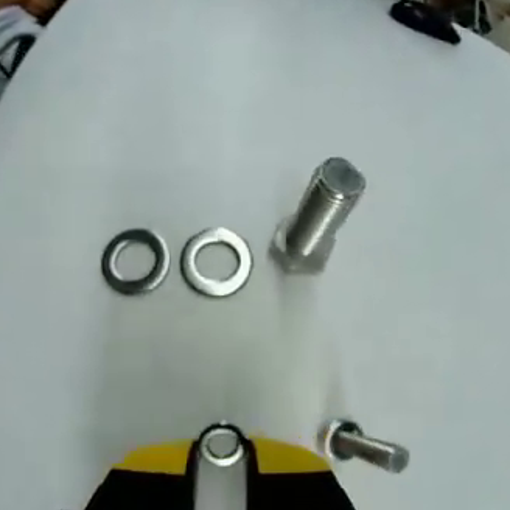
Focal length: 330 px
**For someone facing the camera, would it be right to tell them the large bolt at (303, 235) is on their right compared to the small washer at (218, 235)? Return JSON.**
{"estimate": "no"}

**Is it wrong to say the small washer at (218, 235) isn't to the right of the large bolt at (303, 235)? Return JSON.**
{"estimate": "no"}

